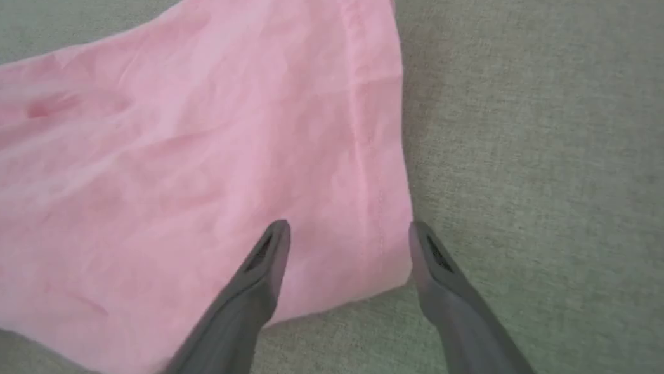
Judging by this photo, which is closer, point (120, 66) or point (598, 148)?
point (598, 148)

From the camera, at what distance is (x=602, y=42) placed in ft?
0.458

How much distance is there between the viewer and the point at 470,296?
0.246ft

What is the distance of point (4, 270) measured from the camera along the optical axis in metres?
0.156

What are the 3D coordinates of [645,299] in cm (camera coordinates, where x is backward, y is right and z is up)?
(-10.2, 11.3, -4.1)

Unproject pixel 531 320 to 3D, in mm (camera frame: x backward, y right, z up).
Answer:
(-109, 73, -49)

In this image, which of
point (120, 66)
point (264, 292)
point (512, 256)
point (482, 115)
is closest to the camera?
point (264, 292)

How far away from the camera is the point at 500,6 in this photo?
160 millimetres

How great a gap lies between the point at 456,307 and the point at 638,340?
0.281 feet

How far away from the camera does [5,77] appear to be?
19.6 cm

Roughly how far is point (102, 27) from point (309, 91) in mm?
198

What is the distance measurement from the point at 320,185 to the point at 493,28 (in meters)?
0.121

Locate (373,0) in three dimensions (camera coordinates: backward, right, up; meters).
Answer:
(-0.139, 0.019, 0.084)

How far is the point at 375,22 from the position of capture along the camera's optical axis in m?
0.138

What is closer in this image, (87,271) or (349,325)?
(349,325)

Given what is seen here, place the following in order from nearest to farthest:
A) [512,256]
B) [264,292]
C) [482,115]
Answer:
[264,292]
[512,256]
[482,115]

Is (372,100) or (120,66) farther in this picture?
(120,66)

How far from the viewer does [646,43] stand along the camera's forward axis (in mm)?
135

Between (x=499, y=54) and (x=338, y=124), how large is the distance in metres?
0.089

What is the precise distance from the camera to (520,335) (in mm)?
108

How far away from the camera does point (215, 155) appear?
0.150m

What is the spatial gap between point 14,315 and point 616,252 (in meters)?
0.265

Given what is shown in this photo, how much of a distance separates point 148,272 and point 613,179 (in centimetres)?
20.1
